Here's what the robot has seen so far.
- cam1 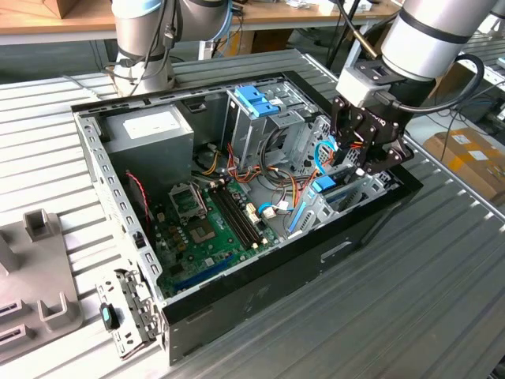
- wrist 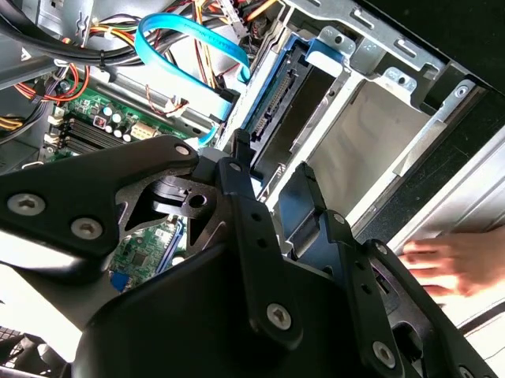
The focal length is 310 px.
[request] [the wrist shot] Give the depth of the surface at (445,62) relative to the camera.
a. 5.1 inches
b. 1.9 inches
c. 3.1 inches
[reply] a
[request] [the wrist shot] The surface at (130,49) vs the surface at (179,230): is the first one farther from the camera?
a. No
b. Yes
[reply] a
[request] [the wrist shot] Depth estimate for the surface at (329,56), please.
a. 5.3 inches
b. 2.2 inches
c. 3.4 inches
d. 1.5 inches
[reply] a
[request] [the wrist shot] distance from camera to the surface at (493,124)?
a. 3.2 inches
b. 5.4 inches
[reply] b
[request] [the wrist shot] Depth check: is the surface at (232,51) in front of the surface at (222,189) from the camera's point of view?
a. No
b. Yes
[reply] a
